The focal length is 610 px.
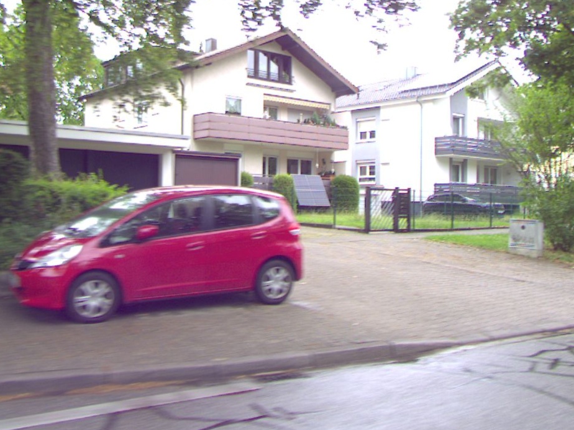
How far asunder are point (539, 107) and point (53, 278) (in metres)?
18.5

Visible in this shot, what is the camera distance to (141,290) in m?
7.20

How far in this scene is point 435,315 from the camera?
27.0ft

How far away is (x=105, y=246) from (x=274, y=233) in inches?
92.6

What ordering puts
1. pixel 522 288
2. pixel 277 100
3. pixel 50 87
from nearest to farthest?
pixel 522 288, pixel 50 87, pixel 277 100

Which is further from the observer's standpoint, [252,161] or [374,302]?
[252,161]

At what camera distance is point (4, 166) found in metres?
9.18

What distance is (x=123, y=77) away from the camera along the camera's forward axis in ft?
39.0

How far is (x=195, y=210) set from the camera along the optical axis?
26.1 feet

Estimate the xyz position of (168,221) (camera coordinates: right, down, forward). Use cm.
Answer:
(-172, 8, 867)

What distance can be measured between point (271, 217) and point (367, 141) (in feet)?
114

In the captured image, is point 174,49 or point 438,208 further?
point 438,208

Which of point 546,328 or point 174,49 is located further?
point 174,49

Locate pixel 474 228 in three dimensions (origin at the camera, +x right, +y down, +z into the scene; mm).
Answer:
(5853, 388, 20395)

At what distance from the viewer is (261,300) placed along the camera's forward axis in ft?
26.9

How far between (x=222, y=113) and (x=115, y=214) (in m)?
23.1

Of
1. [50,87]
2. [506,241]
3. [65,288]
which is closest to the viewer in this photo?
[65,288]

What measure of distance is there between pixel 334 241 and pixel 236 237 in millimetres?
7373

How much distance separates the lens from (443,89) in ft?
123

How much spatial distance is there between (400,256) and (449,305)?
441 centimetres

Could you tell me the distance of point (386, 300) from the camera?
8963mm

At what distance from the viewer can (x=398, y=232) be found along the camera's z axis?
18.3 meters

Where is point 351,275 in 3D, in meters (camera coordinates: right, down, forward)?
(1.06, 0.99, 10.67)
